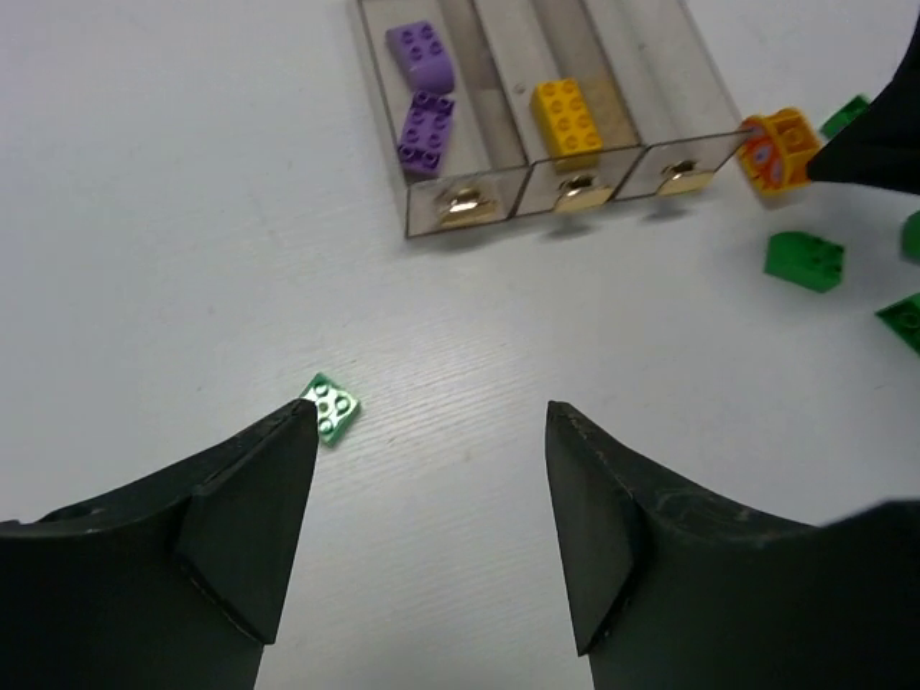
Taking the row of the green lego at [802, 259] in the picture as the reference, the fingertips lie below it.
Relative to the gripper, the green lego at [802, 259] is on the right.
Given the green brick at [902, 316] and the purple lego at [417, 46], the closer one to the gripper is the purple lego.
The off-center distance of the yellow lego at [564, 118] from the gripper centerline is 87mm right.
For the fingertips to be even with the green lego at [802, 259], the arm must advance 226mm.
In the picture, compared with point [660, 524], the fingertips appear higher.
